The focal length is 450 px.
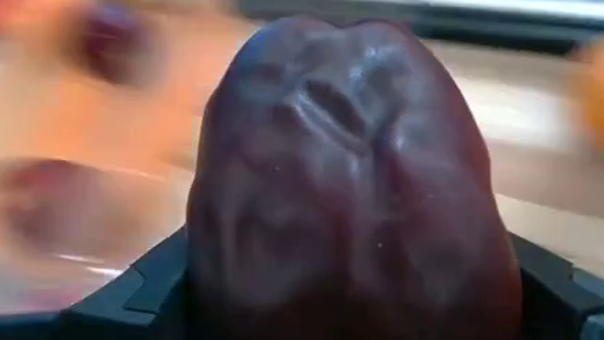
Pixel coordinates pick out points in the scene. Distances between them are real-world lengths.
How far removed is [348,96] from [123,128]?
1.170 feet

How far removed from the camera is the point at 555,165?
254 mm

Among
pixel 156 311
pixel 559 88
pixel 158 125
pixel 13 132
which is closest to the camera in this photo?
pixel 156 311

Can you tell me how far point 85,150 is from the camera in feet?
1.31

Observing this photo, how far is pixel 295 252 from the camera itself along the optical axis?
0.220 ft

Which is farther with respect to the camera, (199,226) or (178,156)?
(178,156)

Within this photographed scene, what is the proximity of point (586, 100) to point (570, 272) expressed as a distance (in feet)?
0.65

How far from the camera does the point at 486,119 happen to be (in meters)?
0.28

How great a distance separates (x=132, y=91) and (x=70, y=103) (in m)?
0.07

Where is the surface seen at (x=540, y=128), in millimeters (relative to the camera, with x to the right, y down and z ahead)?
(144, -25, 265)

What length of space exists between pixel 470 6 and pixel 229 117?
0.900ft

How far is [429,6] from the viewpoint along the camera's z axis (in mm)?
312

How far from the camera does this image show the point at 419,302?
0.06 m

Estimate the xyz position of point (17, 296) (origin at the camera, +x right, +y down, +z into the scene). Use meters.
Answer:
(-0.226, 0.101, 0.359)

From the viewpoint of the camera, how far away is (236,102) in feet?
0.26

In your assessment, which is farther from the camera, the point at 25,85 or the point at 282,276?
the point at 25,85

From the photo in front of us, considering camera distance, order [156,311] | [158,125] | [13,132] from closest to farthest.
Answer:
[156,311] → [158,125] → [13,132]

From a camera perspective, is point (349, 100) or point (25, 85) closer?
point (349, 100)

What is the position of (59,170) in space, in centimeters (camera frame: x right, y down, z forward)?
(-15.6, 0.0, 28.9)

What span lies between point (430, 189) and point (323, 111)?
21mm

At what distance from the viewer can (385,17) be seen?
323 mm

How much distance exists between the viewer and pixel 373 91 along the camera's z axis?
73 mm
